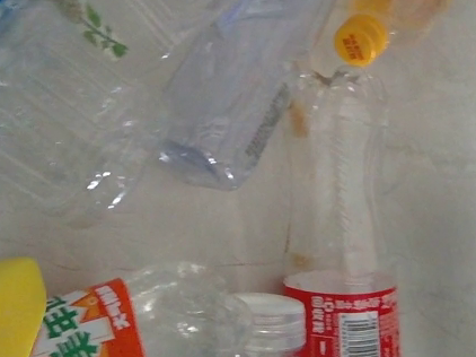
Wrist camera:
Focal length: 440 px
1. Forward gap along the tool axis between gripper tips and the orange cap near <361, 37>?
[A] 19.8 cm [B] 34.0 cm
A
2. What's the range from the camera to the blue-labelled bottle near <228, 92>?
[A] 11.7 cm [B] 19.7 cm
B
3. Tell me the sideways offset of the orange cap near <361, 37> relative to the end effector.
[A] left by 6.2 cm [B] right by 6.2 cm
B
4. How should I move, left or right, to get my gripper in line with the blue-labelled bottle near <228, 92>?
[A] right [B] left
B
